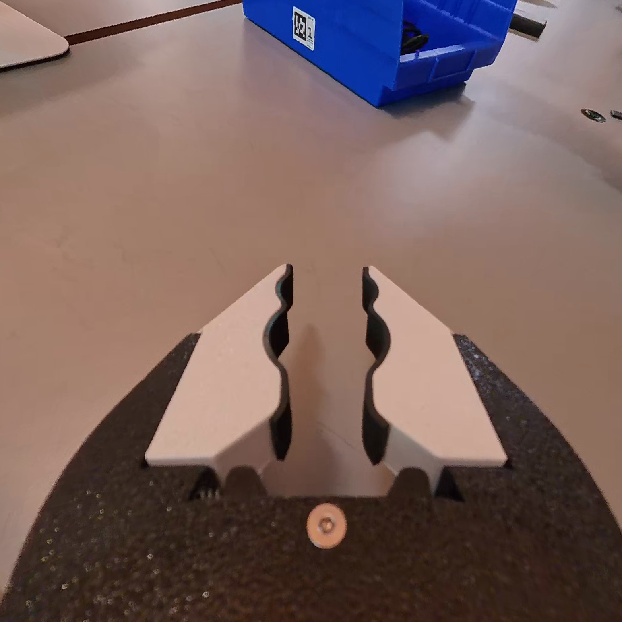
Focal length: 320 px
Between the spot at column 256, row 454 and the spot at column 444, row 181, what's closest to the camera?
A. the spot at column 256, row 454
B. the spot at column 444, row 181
A.
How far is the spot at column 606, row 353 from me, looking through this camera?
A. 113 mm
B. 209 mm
B.
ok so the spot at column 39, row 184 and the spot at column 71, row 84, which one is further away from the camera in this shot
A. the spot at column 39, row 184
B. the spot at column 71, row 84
B.
